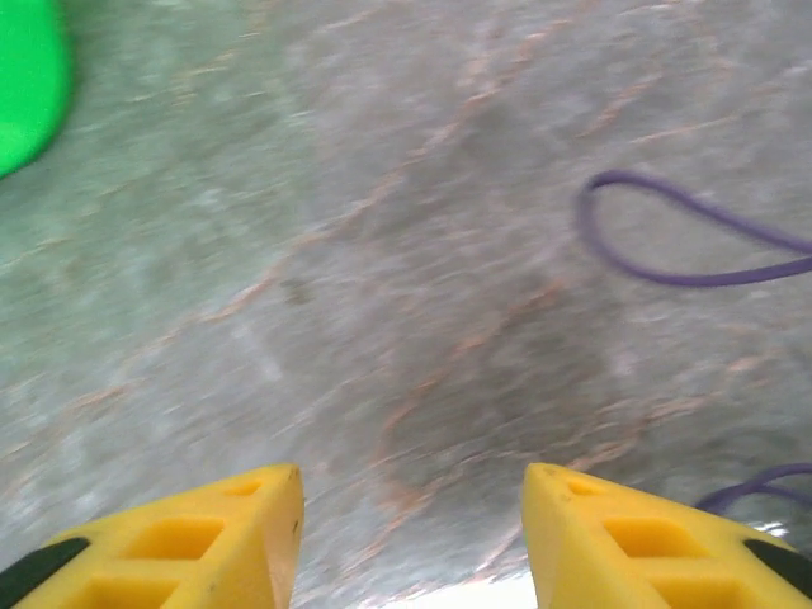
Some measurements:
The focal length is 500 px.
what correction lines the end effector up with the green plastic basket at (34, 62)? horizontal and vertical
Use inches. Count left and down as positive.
(4.4, -2.8)
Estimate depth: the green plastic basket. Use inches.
5.7
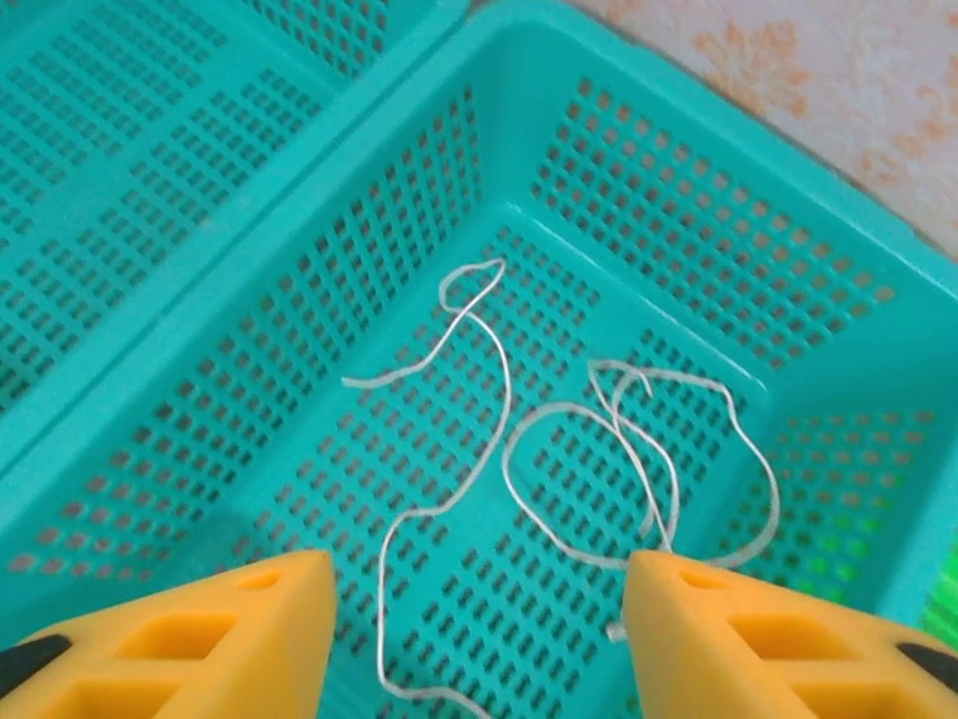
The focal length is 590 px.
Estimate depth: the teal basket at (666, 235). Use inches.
11.6
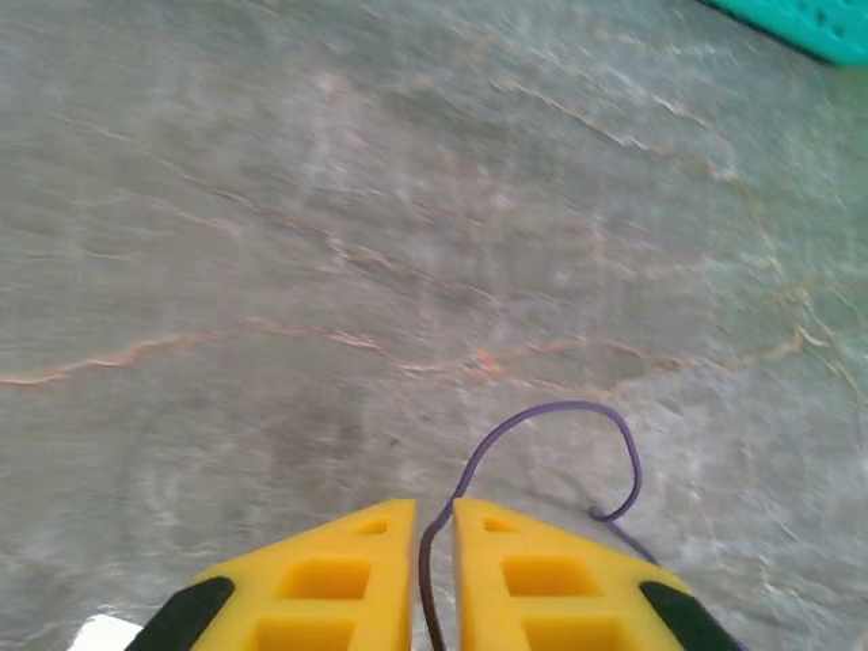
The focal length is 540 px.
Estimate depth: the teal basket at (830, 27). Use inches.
7.7
